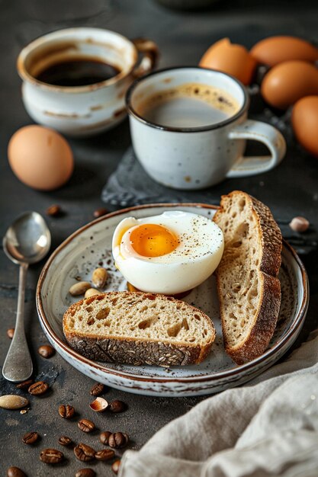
Estimate the white ceramic cup at <200, 142>'s real width, not how big it looks in the image. Round it. Tell me briefly.
=> The white ceramic cup at <200, 142> is roughly 3 inches across.
Any idea how wide the speckled ceramic plate at <201, 297> is? Round it. Answer in a sentence.
=> From the image, the width of the speckled ceramic plate at <201, 297> is estimated at 6 inches.
How far away from the viewer does the soft-boiled egg at <167, 251> sit? Round it. Answer in a sentence.
=> The camera sees the soft-boiled egg at <167, 251> at a depth of 20 inches.
